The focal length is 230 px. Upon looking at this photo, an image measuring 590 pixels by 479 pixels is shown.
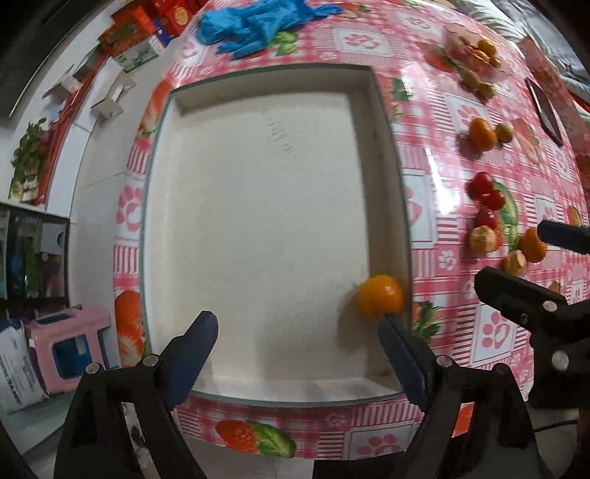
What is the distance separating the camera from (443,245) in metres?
0.173

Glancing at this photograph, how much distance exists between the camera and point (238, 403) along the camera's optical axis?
0.145m

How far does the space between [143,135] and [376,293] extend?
0.262 m

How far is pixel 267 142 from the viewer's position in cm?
18.8

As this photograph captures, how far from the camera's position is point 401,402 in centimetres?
16.4

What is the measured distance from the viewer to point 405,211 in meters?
0.147

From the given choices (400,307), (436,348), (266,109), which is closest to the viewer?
(400,307)

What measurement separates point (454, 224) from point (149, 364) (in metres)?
0.238

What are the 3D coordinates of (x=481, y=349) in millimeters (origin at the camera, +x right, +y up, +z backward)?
(189, -100, -160)

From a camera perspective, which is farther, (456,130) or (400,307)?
(456,130)

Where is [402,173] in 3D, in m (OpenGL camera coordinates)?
(0.077, 0.057, -0.146)

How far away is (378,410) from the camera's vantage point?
0.165 meters

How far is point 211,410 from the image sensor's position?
0.578 feet

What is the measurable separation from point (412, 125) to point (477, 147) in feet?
0.284

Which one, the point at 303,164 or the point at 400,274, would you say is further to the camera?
the point at 303,164

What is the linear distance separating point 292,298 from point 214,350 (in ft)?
0.283

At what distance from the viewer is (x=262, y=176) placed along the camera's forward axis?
0.186 metres

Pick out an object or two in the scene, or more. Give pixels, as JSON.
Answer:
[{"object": "pink plastic stool", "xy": [66, 350]}, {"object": "white plastic sack", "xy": [14, 373]}]
